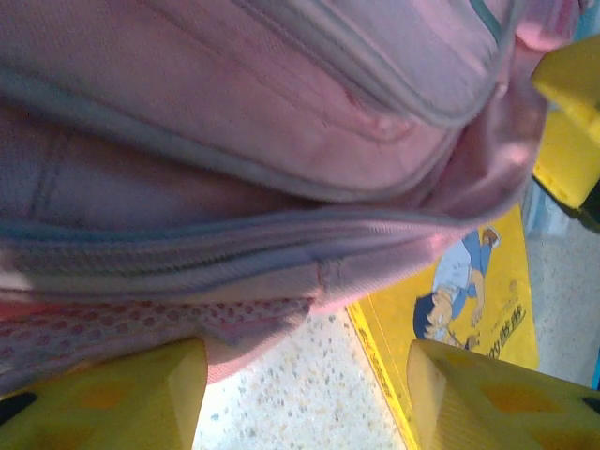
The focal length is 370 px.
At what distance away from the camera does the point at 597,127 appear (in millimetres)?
139

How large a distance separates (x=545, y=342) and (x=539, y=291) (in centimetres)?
6.8

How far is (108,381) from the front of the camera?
70mm

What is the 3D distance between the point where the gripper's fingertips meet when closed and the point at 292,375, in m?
0.094

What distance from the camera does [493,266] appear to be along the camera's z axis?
0.244m

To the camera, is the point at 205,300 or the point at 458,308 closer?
the point at 205,300

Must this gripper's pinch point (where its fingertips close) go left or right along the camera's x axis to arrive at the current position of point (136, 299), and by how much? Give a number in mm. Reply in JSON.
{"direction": "left", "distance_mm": 38}

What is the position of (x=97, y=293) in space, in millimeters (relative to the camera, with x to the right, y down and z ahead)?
(-44, 15, 78)

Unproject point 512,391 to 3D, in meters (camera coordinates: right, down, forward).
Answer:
(0.041, 0.032, 0.069)

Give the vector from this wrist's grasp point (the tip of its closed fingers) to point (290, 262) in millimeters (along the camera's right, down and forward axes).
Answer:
(-4, -24, 6)

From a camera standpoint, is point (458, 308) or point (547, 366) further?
point (547, 366)

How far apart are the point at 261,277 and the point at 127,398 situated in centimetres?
4.1

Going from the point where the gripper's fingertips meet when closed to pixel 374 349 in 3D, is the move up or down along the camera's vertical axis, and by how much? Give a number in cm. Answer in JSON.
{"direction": "down", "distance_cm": 3.3}

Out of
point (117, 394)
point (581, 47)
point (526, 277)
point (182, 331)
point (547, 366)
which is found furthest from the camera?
point (547, 366)

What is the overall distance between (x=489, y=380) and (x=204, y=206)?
77 mm

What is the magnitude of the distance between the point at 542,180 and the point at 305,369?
0.176 meters

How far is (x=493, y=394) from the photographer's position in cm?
6.9

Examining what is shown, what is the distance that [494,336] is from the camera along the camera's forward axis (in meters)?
0.263

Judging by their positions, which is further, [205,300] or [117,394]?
[205,300]

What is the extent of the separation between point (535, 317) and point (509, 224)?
6.07 inches

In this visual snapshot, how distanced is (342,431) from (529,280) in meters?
0.178

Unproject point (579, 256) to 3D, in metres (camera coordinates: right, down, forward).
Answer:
(0.298, 0.034, 0.384)

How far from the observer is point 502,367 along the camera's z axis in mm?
73

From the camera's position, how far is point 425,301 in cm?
21.1

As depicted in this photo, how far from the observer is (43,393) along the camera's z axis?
0.064 meters

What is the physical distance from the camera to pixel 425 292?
0.209 metres

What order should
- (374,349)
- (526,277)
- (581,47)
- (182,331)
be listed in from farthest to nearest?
(526,277) > (374,349) > (581,47) > (182,331)
